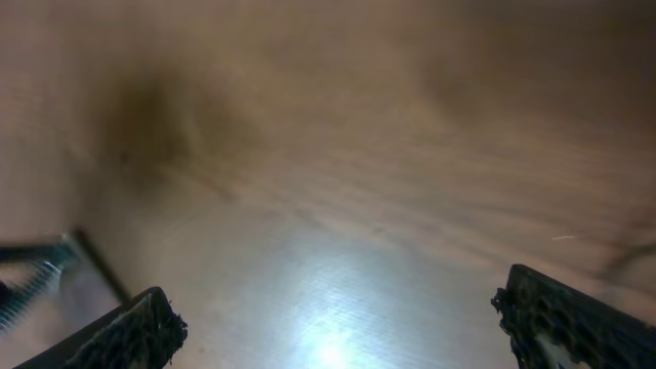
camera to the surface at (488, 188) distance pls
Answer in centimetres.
It's about 25.3 centimetres away.
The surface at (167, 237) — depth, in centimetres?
That's 33.9 centimetres.
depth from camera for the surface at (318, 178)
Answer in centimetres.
Around 29.1 centimetres.
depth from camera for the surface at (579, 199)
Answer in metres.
Close to 0.236 metres.
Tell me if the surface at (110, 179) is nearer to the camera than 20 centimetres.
no
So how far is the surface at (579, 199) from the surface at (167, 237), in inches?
I get 14.2 inches.
